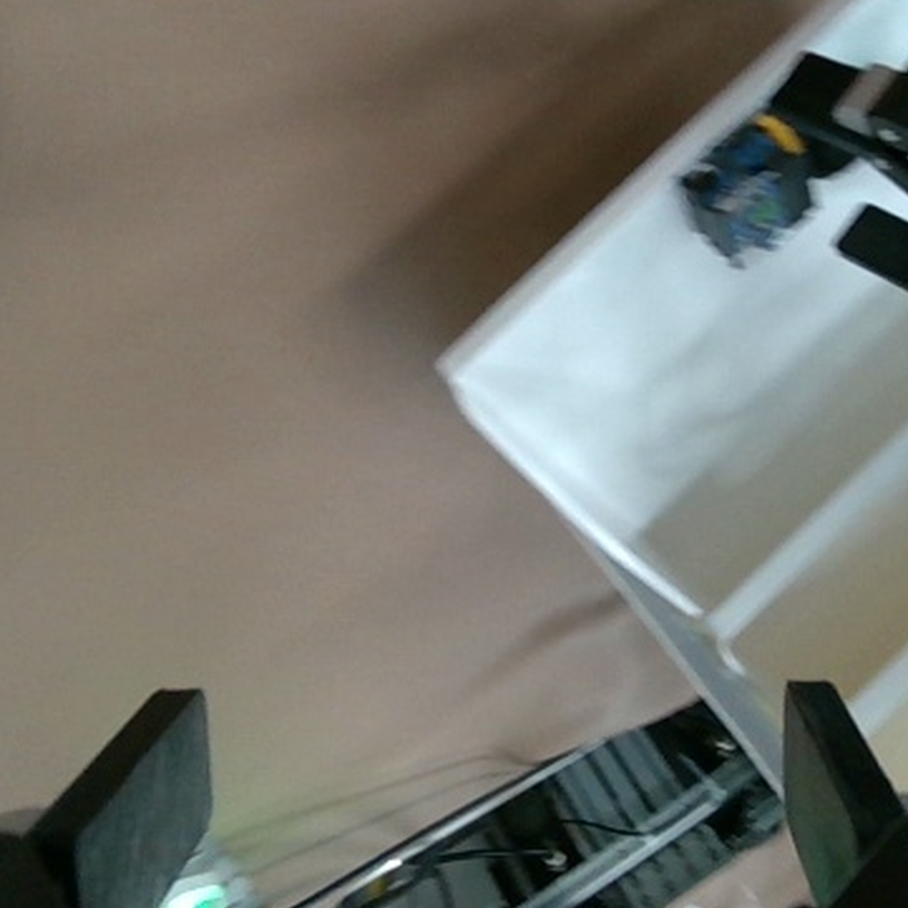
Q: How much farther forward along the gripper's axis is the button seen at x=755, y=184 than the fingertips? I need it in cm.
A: 19 centimeters
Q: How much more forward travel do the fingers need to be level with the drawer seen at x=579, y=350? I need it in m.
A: 0.23 meters
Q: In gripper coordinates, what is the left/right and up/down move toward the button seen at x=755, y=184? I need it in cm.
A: right by 8 centimeters, then up by 10 centimeters
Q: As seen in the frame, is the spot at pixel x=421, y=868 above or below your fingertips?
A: below
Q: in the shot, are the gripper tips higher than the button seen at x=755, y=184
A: no
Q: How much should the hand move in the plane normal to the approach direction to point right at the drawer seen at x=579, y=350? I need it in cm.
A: right by 2 centimeters, then up by 4 centimeters
